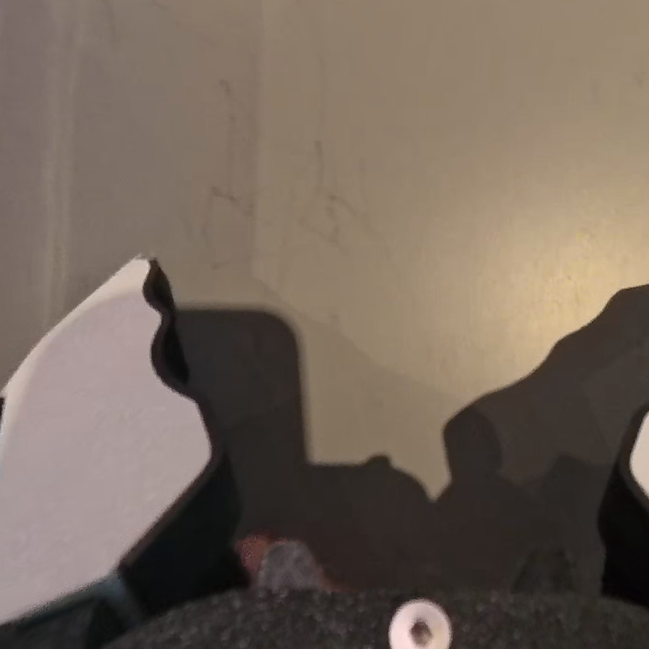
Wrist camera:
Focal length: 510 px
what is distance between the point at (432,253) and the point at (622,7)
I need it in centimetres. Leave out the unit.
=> 8.9
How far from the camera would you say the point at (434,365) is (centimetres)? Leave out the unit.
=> 13.1
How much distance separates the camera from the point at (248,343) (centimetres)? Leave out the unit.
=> 14.1
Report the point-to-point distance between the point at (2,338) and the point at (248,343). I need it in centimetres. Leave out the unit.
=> 6.4
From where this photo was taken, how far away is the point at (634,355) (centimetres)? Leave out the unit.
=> 12.0
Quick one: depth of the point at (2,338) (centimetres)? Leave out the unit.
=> 15.4
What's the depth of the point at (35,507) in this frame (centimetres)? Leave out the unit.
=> 7.5
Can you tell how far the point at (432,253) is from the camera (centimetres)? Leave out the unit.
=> 13.2
